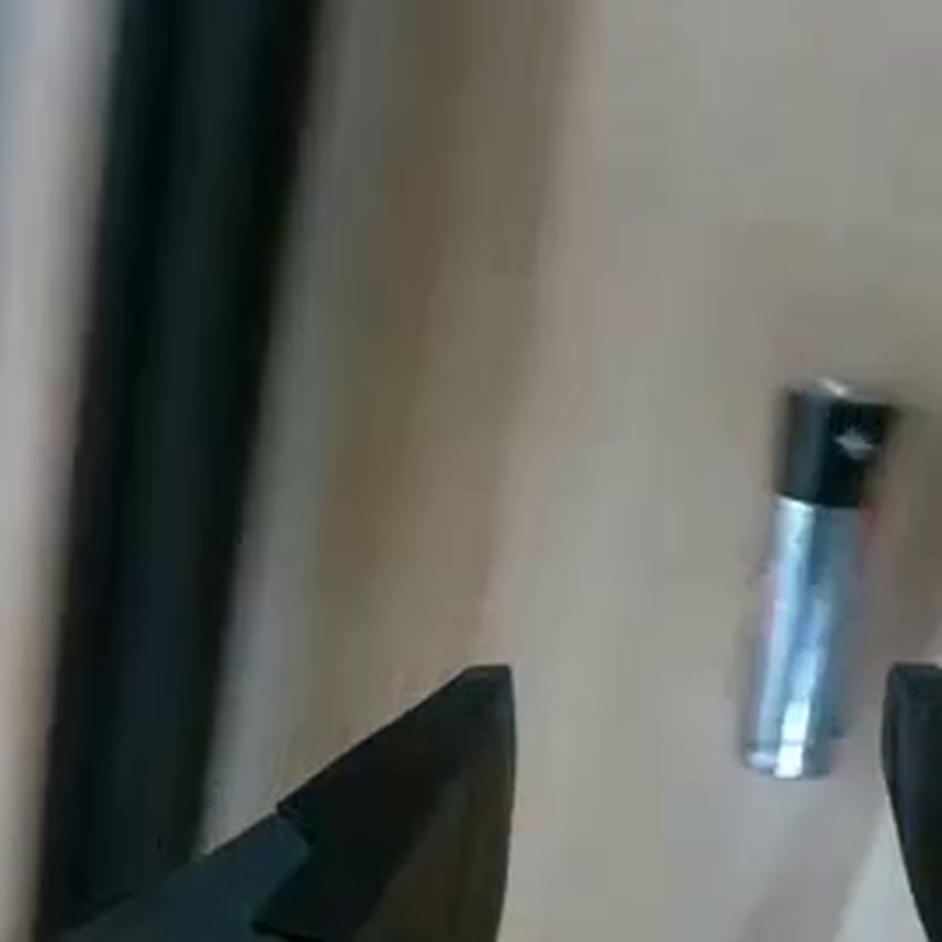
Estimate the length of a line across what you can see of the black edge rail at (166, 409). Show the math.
Actual size ≈ 2.2 cm
Opposite edges: (81, 401), (259, 418)
Apparent size = sqrt((259 - 81)^2 + (418 - 401)^2) = 179 px
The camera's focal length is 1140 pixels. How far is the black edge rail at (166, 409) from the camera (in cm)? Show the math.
Depth = focal length * actual size / apparent size = 1140 * 2.2 / 179 = 14.0 cm
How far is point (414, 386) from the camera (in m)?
0.149
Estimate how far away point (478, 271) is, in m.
0.143
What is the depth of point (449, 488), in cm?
15.2
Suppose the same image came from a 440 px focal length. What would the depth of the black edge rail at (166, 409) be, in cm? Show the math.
Depth = focal length * actual size / apparent size = 440 * 2.2 / 179 = 5.4 cm
